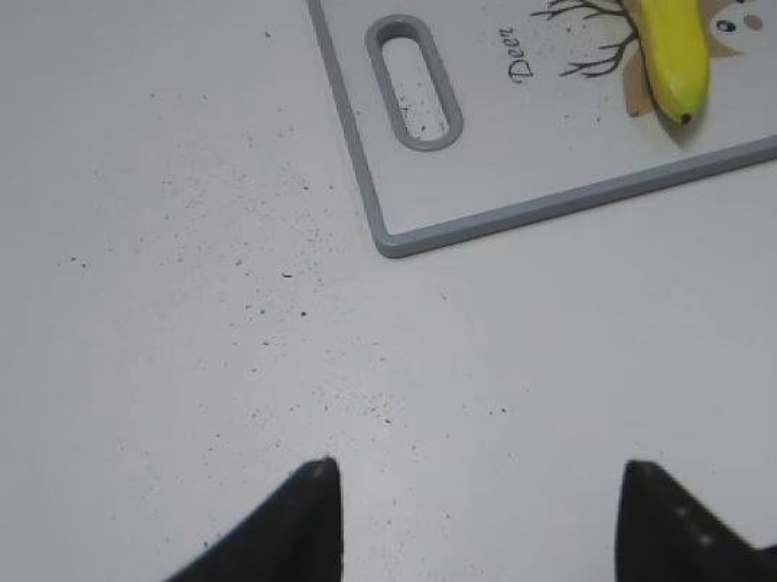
[request] To aim at the banana, must I shift up or down in what my camera sees?
[A] up
[B] down
[reply] [A]
[request] How far is the banana displaced sideways from the gripper fingers?
[A] left 11cm
[B] right 11cm
[reply] [B]
[request] Along the tool's pointing axis, how far past the tip is the banana?
[A] 8cm
[B] 33cm
[C] 64cm
[D] 17cm
[reply] [B]
